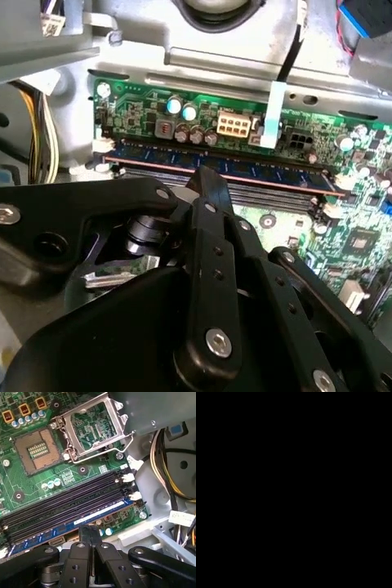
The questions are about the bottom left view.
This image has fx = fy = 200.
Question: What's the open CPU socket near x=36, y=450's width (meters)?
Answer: My estimate is 0.040 meters.

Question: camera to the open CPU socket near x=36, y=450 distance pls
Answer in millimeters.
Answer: I'd estimate 212 millimeters.

